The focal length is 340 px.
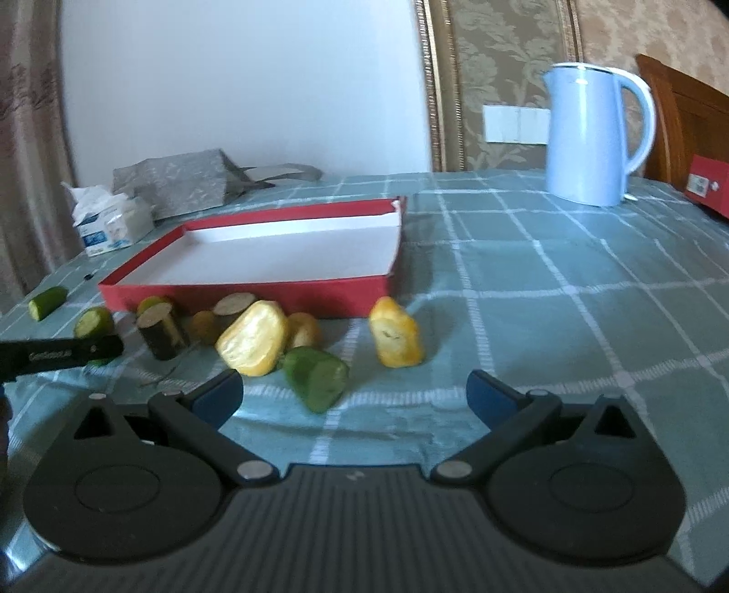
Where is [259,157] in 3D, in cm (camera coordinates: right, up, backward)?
(-26.2, 36.5, -86.8)

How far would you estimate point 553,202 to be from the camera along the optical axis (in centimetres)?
45.2

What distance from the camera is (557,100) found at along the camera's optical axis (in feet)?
1.382

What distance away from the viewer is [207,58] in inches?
28.75

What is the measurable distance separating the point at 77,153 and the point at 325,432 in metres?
1.394

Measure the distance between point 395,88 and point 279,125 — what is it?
1.050ft

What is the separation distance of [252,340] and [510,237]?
298mm

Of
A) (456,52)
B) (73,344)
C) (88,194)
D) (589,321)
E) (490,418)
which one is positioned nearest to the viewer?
(490,418)

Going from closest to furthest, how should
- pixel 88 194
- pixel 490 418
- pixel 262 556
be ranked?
pixel 262 556, pixel 490 418, pixel 88 194

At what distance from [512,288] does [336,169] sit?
0.704 metres

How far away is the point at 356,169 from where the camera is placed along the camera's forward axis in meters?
0.860

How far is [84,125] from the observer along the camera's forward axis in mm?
835

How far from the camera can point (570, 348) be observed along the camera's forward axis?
192 mm

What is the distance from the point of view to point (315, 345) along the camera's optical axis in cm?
21.9

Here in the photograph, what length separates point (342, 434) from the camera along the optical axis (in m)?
0.165

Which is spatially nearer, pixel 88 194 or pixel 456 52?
pixel 88 194

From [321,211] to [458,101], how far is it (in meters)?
0.490

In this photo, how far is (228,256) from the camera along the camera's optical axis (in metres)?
0.395

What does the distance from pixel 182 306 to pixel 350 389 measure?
0.176 m

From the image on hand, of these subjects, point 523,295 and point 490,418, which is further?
point 523,295

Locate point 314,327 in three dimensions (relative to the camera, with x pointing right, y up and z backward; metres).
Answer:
(-0.026, -0.025, -0.221)

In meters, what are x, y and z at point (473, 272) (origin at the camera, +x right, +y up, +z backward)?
(0.108, 0.016, -0.295)

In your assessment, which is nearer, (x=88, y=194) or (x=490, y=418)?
(x=490, y=418)
